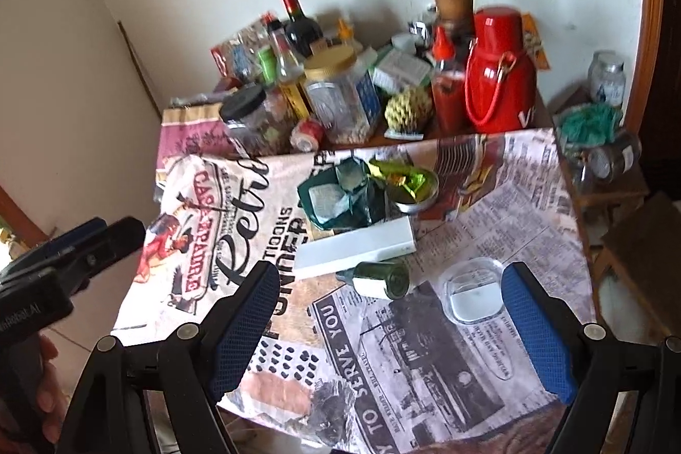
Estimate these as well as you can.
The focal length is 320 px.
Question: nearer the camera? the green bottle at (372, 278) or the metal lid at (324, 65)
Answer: green bottle

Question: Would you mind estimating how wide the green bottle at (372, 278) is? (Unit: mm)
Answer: 38

